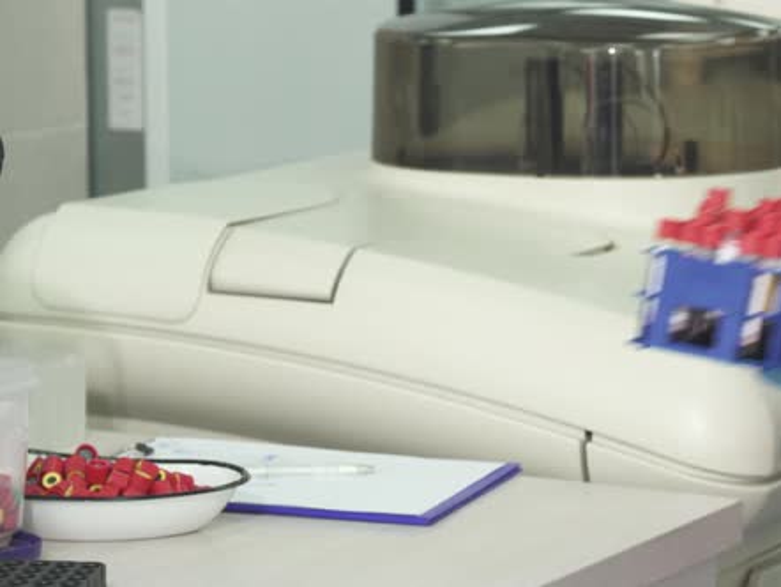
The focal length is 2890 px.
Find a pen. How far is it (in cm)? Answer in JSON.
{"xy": [311, 471], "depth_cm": 239.3}
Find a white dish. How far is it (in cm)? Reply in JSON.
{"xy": [136, 508], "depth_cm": 220.9}
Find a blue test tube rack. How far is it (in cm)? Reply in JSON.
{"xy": [730, 310], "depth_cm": 207.1}
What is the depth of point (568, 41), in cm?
267.9
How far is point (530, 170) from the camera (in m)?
2.701
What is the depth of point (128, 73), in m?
3.146
